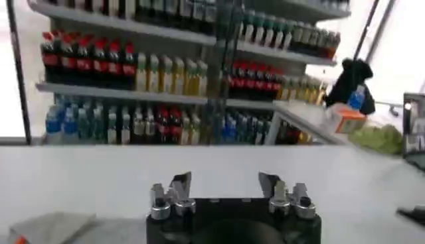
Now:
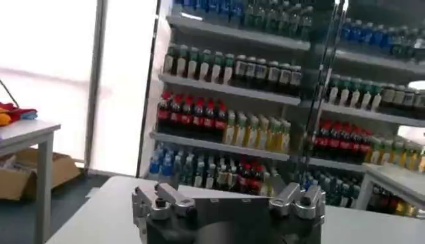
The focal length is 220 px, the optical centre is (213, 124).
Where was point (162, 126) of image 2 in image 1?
[52, 74]
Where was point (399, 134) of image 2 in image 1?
[306, 72]
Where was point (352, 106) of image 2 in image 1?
[266, 45]
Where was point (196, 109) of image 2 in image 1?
[96, 51]
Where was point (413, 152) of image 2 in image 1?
[314, 88]
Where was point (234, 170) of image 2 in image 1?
[151, 118]
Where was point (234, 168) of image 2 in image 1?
[151, 117]
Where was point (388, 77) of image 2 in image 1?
[298, 15]
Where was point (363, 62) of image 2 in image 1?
out of view
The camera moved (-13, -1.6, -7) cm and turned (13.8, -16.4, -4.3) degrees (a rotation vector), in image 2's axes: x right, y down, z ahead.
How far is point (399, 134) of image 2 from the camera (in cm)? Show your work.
Match in image 1: (306, 72)
Lens distortion: small
Corrected for the turn = (306, 72) rotated by (-13.8, 16.4, 4.3) degrees = (392, 132)
Disparity in x = 392 − 399 = -7 px, too small to triangulate
Estimated depth ≈ 176.0 cm
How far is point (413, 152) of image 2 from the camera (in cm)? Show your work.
Match in image 1: (314, 88)
Lens distortion: small
Corrected for the turn = (314, 88) rotated by (-13.8, 16.4, 4.3) degrees = (405, 152)
Disparity in x = 405 − 413 = -8 px, too small to triangulate
Estimated depth ≈ 145.0 cm
